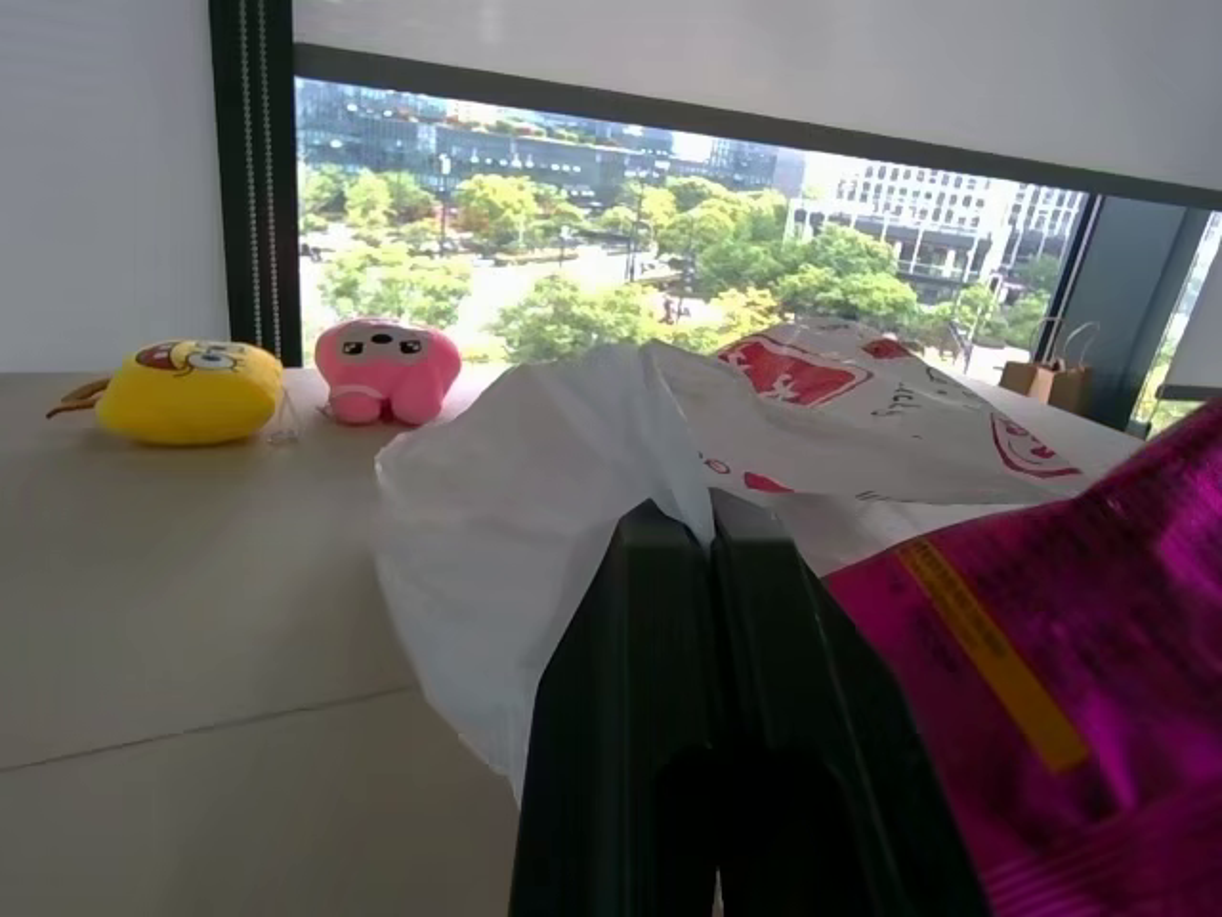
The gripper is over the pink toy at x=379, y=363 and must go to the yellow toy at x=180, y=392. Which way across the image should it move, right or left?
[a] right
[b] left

[b] left

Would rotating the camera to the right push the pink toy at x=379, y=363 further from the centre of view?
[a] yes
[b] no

[a] yes

